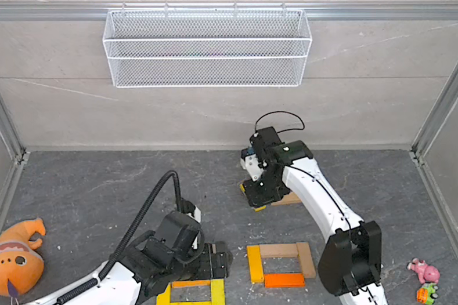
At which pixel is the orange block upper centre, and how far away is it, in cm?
(281, 280), 96.6 cm
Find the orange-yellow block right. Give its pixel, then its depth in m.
(256, 265), 0.984 m
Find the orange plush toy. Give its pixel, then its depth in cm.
(14, 268), 88.4 cm
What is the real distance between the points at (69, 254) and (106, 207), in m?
0.159
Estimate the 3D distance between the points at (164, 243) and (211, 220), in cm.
42.8
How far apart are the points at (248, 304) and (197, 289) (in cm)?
11.7
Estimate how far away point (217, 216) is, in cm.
109.1
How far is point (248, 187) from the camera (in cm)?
100.7
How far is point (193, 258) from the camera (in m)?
0.694
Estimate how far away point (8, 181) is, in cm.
122.6
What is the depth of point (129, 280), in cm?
58.7
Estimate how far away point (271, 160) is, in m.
0.850
